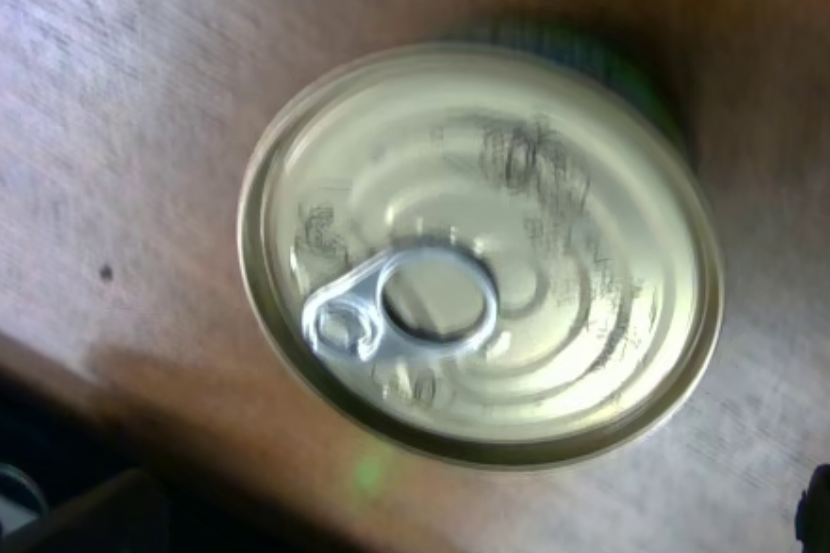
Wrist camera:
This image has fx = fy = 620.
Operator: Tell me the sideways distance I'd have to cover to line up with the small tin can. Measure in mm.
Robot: left 3 mm
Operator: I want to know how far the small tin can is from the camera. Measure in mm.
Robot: 91 mm
